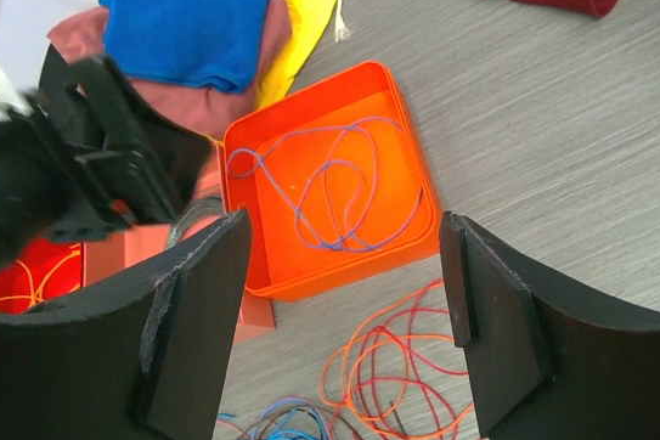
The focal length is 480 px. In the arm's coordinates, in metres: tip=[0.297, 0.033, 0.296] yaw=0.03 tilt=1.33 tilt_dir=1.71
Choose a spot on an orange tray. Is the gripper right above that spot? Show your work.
Orange tray: at (370, 82)
Where the gripper would land: (490, 326)
Error right in the image ≈ -0.088 m
Error up in the image ≈ 0.236 m
Image right, in the arm's axes = (cos(yaw), sin(yaw)) = (cos(0.03), sin(0.03)) = (1.000, 0.030)
Image up, in the arm's axes = (-sin(yaw), cos(yaw)) = (-0.030, 1.000)
Move = error right · image right + error up · image up = -0.088 · (1.000, 0.030) + 0.236 · (-0.030, 1.000) = (-0.095, 0.233) m
New position = tip + move = (0.297, 0.033) + (-0.095, 0.233) = (0.202, 0.266) m
Distance to move = √((-0.095)² + 0.233²) = 0.252 m
Lined up (within 0.02 m)? 0.252 ≥ 0.02, so no
